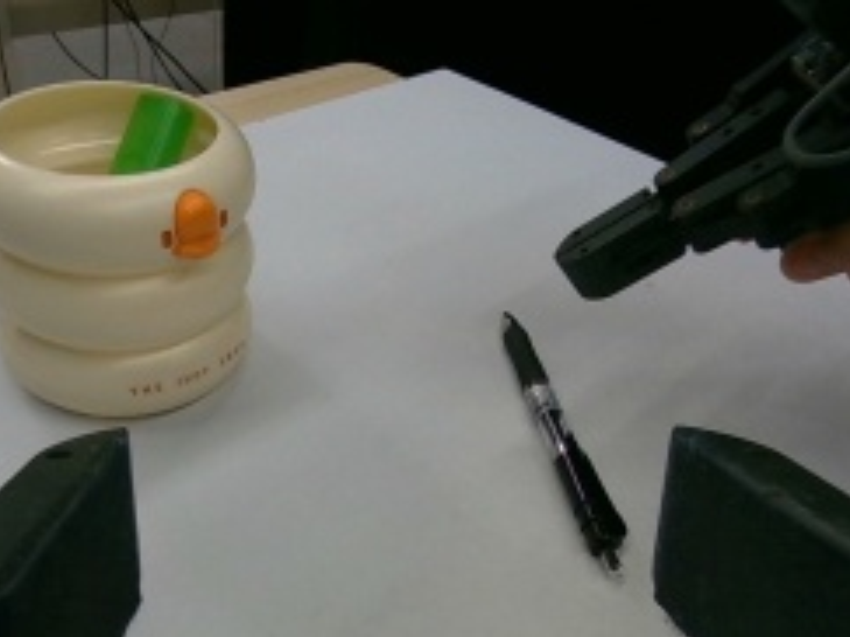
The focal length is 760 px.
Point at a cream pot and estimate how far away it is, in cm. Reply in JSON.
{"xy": [106, 246], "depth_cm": 23.8}
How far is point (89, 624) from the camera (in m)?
0.084
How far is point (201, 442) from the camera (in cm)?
29.3
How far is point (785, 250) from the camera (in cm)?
26.1
